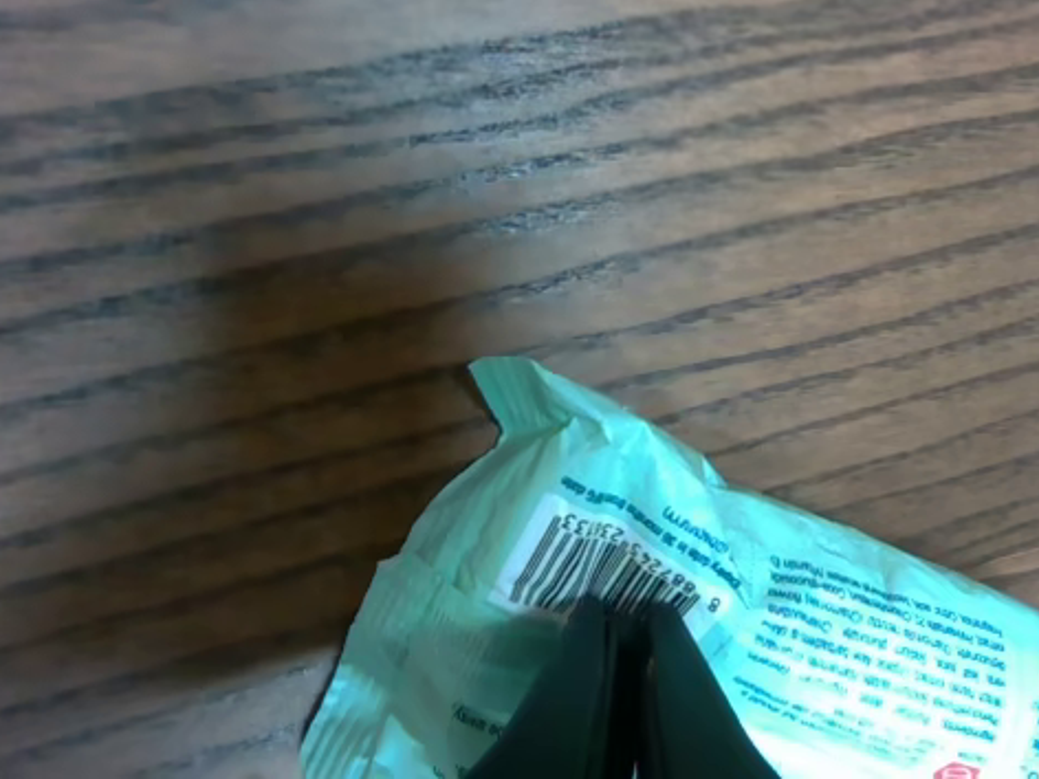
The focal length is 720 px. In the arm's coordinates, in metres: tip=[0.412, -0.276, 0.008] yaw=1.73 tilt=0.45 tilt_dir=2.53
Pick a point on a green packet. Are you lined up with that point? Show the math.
Green packet: pixel (899, 676)
Going straight down, the gripper lands at: (587, 592)
Offset right in the picture ~ 0.038 m
Offset up in the picture ~ -0.006 m
Picture right, in the arm's axes = (cos(yaw), sin(yaw)) = (cos(1.73), sin(1.73)) = (-0.159, 0.987)
Picture up, in the arm's axes = (-sin(yaw), cos(yaw)) = (-0.987, -0.159)
Move = offset right * picture right + offset up * picture up = 0.038 * (-0.159, 0.987) + (-0.006) * (-0.987, -0.159) = (0.000, 0.038) m
New position = tip + move = (0.412, -0.276) + (0.000, 0.038) = (0.412, -0.238) m
Distance to move = sqrt(0.000**2 + 0.038**2) = 0.038 m
Lined up (within 0.02 m)? 0.038 >= 0.02, so no
